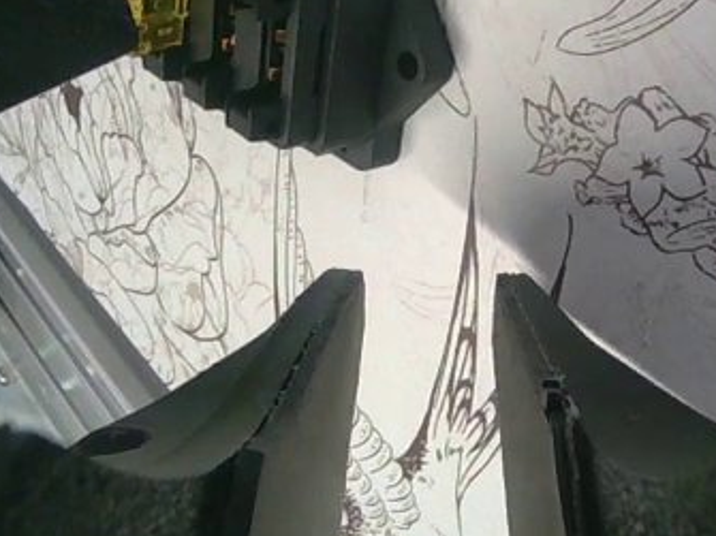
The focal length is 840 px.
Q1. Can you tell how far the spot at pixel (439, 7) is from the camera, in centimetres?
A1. about 15 centimetres

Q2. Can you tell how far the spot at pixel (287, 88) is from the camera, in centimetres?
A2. about 15 centimetres

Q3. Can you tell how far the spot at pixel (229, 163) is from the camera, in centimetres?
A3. about 22 centimetres

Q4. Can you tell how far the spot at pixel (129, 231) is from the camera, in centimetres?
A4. about 28 centimetres

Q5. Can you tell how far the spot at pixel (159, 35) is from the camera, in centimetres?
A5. about 16 centimetres

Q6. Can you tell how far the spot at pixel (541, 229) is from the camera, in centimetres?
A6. about 15 centimetres

